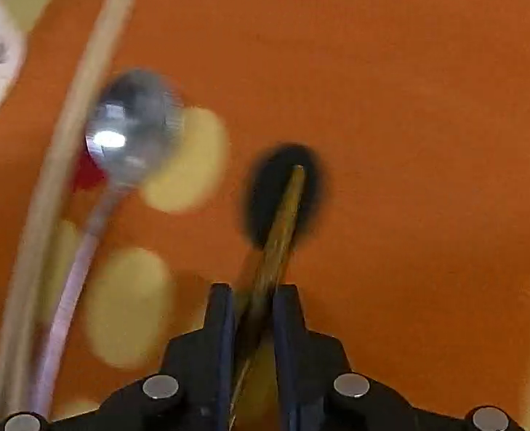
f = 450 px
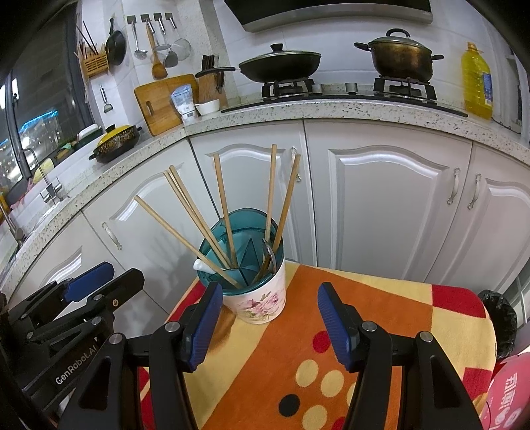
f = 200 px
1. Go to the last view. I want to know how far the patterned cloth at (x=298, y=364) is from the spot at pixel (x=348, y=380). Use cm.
7.6cm
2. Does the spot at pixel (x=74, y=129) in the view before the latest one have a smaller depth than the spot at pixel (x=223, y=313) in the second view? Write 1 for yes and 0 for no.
1
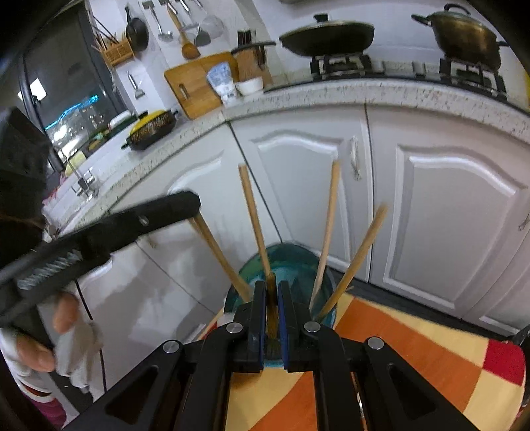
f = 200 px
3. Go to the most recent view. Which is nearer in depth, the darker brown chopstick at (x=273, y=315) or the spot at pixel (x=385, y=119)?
The darker brown chopstick at (x=273, y=315)
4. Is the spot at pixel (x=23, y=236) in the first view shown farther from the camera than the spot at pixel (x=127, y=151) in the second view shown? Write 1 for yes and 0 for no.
0
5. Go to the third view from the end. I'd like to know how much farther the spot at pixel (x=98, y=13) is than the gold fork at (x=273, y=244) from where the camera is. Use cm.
6.9cm
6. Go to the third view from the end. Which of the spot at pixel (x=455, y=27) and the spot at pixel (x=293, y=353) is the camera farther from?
The spot at pixel (x=455, y=27)
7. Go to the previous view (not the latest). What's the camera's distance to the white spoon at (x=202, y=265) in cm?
24.5cm
